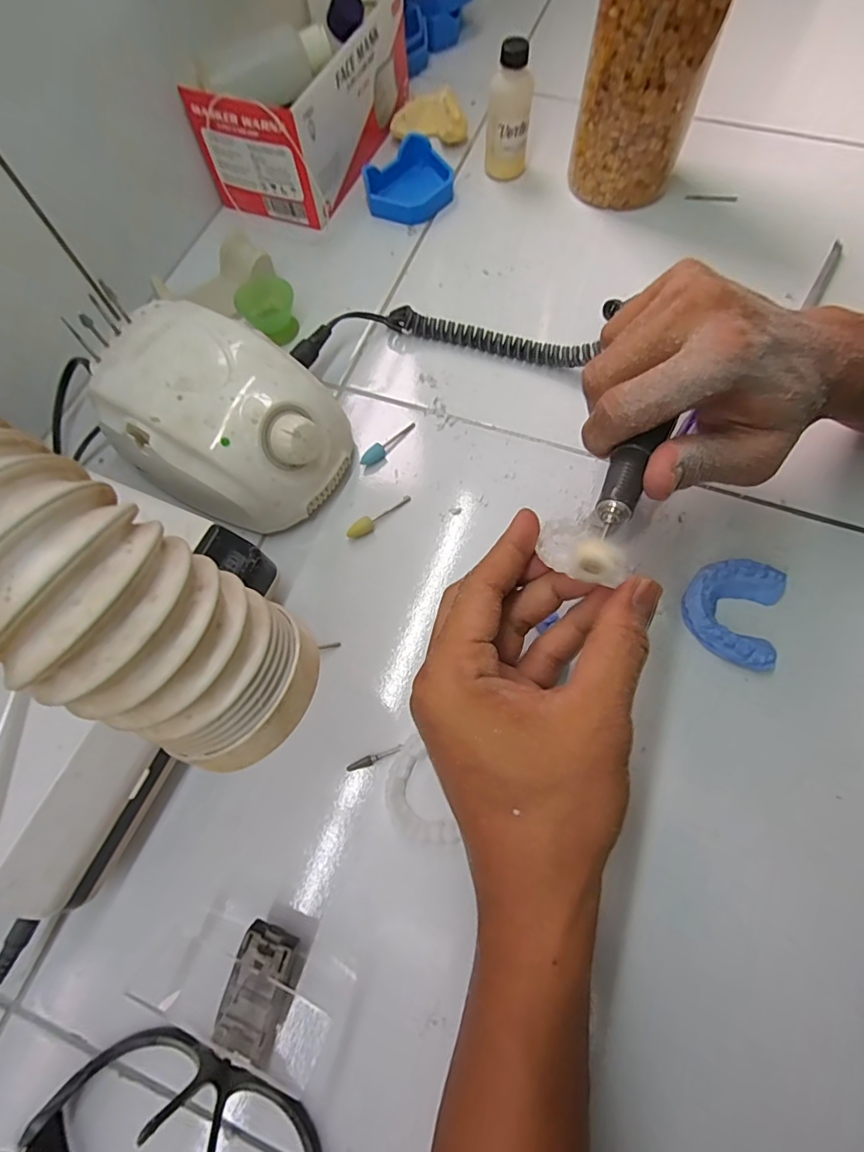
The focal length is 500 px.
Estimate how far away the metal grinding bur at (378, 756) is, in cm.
27.6
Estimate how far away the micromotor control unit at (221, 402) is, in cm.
31.6
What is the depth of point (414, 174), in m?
0.42
